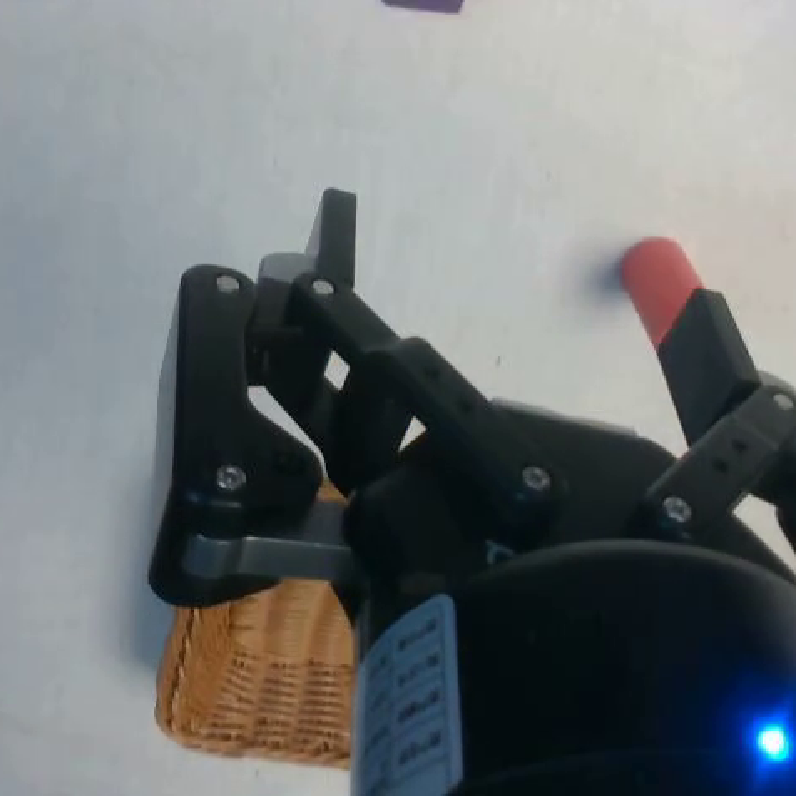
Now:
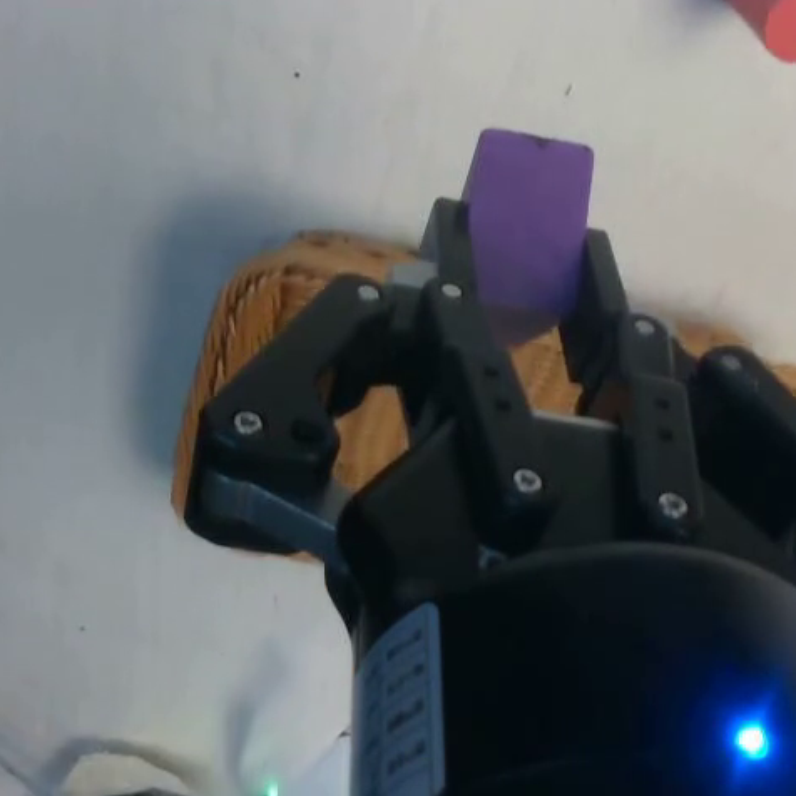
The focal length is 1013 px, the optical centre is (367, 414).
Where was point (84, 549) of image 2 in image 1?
[77, 733]
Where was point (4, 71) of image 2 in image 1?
[3, 364]
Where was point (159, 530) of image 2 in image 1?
[147, 716]
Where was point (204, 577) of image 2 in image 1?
[190, 753]
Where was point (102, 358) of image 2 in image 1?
[93, 580]
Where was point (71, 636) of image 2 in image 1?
out of view
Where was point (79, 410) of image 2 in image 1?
[71, 621]
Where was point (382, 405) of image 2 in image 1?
hidden
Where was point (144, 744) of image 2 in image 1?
out of view
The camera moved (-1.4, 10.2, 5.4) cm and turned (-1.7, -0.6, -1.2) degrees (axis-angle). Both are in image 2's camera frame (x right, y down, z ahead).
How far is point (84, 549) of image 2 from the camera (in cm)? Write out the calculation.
Match in image 1: (77, 733)
Lens distortion: small
With the camera's turn undone = (77, 733) rotated by (1.7, 0.6, 1.2) degrees = (85, 693)
Disparity in y = 693 - 549 = 144 px
Pixels from centre = 693 - 414 = 279 px
Depth = (focal length * move down - pixels from centre * move ahead) / disparity = (1013 * 10.2 - 279 * 5.4) / 144 = (10332.6 - 1506.6) / 144 = 8826 / 144 = 61.3 cm
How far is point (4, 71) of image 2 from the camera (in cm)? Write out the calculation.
Match in image 1: (3, 364)
Lens distortion: small
With the camera's turn undone = (3, 364) rotated by (1.7, 0.6, 1.2) degrees = (16, 327)
Disparity in y = 327 - 71 = 256 px
Pixels from centre = 327 - 414 = -87 px
Depth = (focal length * move down - pixels from centre * move ahead) / disparity = (1013 * 10.2 - (-87) * 5.4) / 256 = (10332.6 - (-469.8)) / 256 = 10802.4 / 256 = 42.2 cm
